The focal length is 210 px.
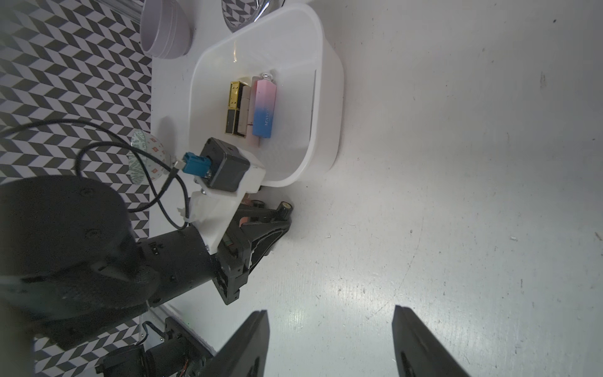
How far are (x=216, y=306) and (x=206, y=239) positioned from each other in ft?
0.804

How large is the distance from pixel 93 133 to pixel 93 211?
2.076ft

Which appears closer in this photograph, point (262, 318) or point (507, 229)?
point (262, 318)

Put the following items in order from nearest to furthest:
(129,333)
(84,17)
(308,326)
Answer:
(308,326) → (84,17) → (129,333)

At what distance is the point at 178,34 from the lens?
41.8cm

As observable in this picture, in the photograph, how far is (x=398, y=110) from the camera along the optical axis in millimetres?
207

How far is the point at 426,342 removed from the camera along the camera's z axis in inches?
2.68

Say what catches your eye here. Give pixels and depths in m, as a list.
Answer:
- gold tube (233, 104): 0.323 m
- pink-and-blue tube (264, 111): 0.292 m

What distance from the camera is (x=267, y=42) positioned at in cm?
25.3

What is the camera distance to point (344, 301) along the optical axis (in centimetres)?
23.9

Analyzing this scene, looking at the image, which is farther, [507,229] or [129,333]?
[129,333]

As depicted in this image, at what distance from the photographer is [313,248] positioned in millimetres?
263

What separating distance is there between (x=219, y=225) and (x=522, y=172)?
0.249 metres

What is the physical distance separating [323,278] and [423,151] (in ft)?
0.555

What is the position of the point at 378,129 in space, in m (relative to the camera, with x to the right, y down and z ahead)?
(0.064, -0.065, 0.217)

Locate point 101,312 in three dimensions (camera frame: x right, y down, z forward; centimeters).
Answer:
(-14.3, 7.1, 13.9)

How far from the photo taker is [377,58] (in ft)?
0.716

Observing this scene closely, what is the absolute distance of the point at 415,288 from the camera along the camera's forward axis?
0.644 feet
